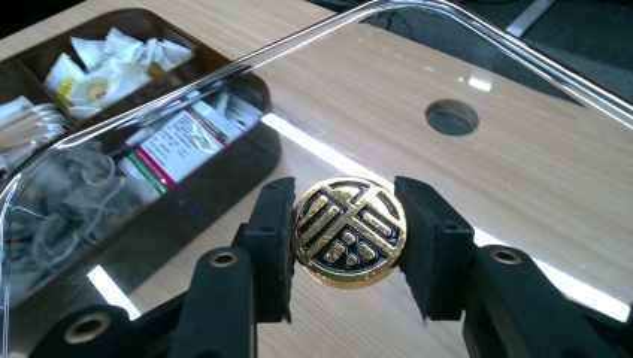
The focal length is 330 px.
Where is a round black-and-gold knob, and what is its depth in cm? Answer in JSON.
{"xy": [348, 237], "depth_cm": 8.7}
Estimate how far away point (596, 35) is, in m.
1.381
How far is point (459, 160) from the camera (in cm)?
28.5
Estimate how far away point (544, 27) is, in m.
1.438
